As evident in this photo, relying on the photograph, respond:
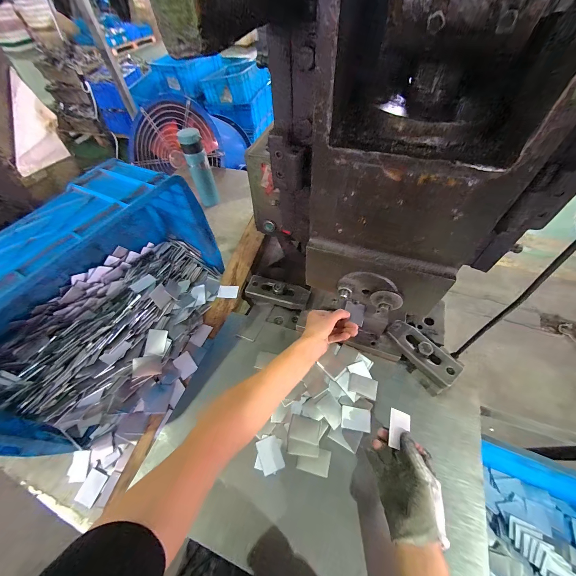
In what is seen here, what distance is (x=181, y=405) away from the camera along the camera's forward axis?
18.24 inches

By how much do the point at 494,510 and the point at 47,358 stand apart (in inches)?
33.78

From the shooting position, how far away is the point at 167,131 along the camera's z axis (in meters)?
1.073

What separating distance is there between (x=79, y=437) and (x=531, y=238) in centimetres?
201.6

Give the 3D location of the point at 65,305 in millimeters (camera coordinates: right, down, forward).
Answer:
(-421, 33, 485)

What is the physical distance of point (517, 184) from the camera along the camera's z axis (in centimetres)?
19.0

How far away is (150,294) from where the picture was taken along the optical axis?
52.5 centimetres

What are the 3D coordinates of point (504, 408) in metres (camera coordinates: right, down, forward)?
(0.999, 0.555, 1.179)

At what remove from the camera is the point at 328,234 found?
293mm

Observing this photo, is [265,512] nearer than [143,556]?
No

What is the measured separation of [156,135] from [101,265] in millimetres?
823

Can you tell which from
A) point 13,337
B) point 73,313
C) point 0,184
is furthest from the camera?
point 0,184

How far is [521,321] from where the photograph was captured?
1463 mm

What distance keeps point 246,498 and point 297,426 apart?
0.400 feet

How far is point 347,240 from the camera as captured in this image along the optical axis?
0.288 m

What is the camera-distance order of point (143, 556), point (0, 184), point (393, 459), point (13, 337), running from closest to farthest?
point (143, 556) → point (393, 459) → point (13, 337) → point (0, 184)

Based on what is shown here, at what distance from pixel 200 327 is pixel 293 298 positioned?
209 mm

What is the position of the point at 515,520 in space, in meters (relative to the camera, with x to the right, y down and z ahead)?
(0.419, 0.427, 0.471)

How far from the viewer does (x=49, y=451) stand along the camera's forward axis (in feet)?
1.379

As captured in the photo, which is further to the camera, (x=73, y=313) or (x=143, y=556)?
(x=73, y=313)

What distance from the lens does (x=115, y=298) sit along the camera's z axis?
21.47 inches

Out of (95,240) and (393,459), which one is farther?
(95,240)

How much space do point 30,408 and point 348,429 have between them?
51.8cm
